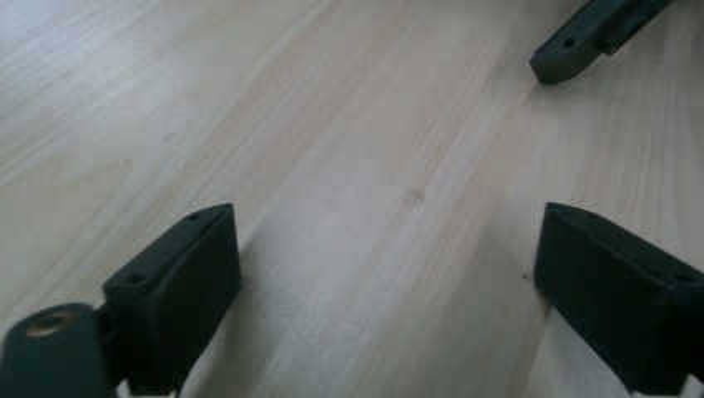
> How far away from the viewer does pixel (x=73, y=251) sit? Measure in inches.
4
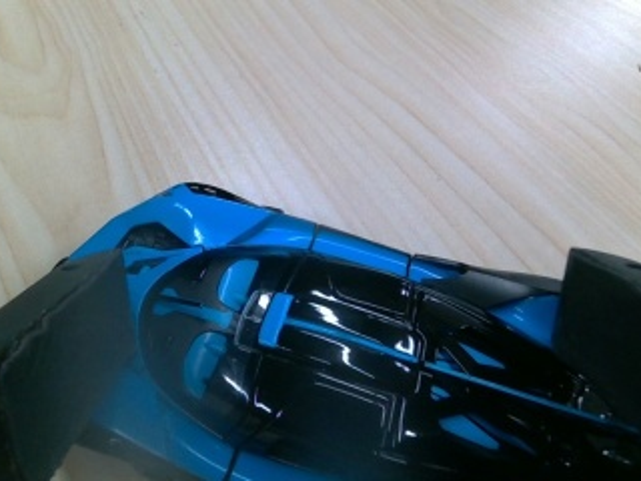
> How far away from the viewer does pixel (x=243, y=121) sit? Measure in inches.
6
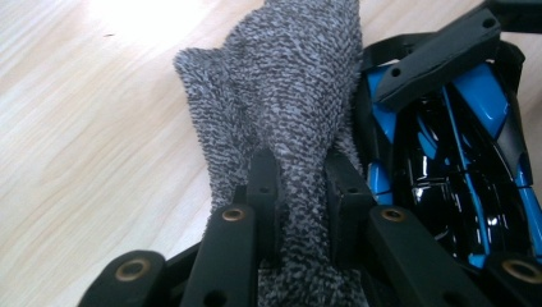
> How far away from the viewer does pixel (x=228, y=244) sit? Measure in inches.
2
